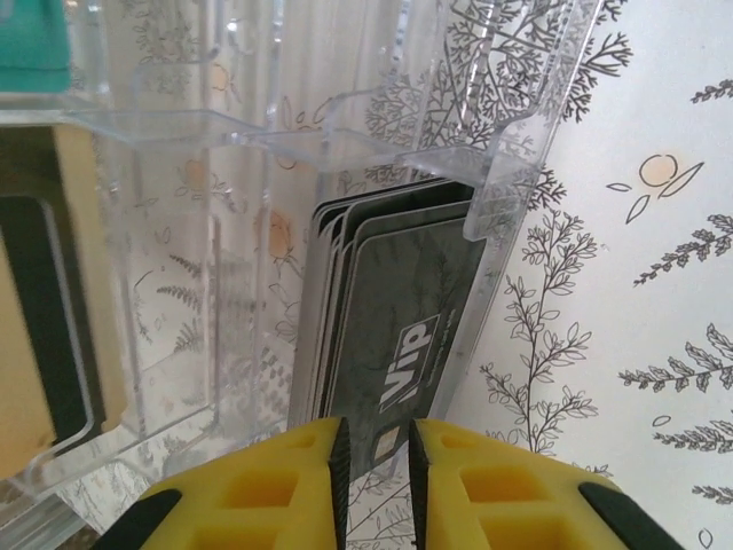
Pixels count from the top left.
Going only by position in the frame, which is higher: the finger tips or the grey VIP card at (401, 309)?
the grey VIP card at (401, 309)
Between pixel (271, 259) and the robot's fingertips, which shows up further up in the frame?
pixel (271, 259)
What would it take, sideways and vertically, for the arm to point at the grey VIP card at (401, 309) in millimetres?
6mm to the right; 18mm up
